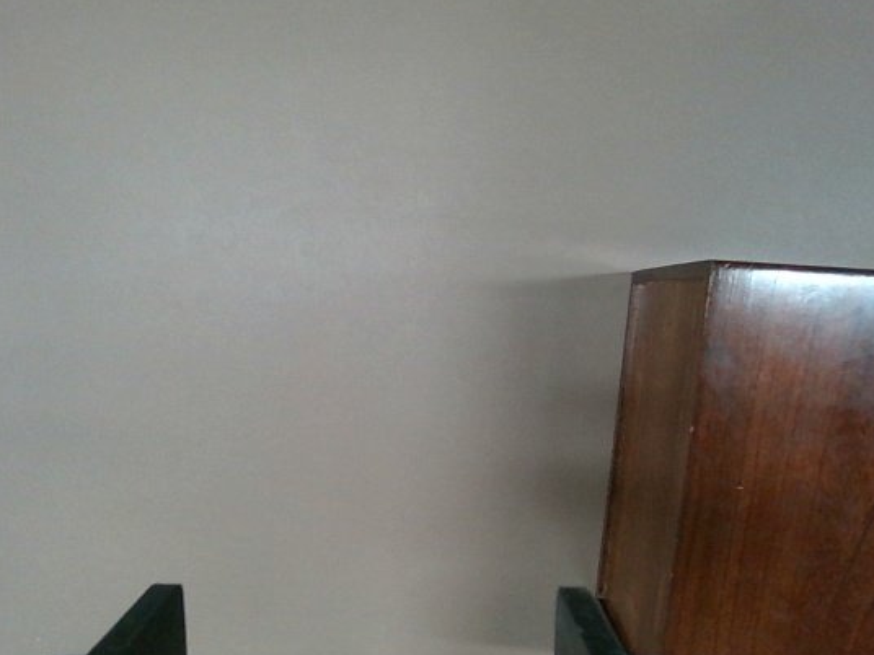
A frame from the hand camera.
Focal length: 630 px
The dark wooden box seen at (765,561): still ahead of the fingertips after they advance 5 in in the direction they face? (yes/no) Yes
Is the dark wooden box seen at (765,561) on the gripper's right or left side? I'm going with right.
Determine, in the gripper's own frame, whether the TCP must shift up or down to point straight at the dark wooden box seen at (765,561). Shift down.
